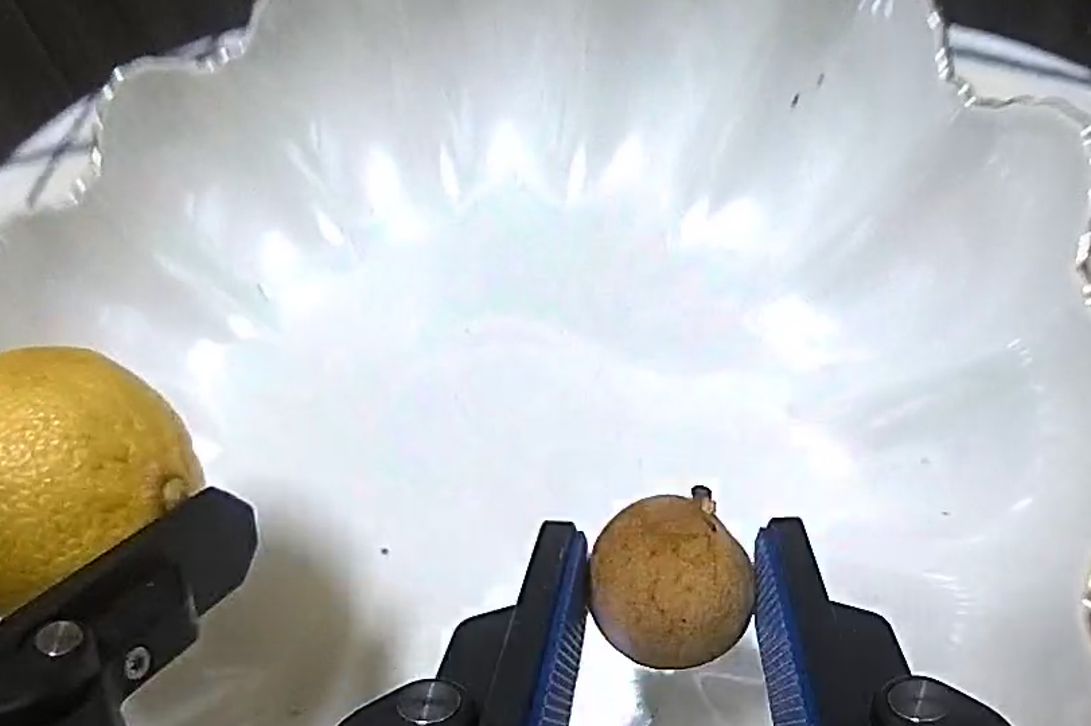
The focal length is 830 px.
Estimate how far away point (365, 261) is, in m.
0.239
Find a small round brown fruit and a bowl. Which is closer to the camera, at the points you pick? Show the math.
Small round brown fruit: pixel (666, 569), depth: about 11.5 cm
Bowl: pixel (523, 230), depth: about 24.1 cm
Compare the depths: 11.5 < 24.1
Answer: small round brown fruit
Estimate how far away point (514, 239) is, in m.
0.239
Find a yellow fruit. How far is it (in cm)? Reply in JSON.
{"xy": [53, 455], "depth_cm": 10.7}
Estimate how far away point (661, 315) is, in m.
0.221
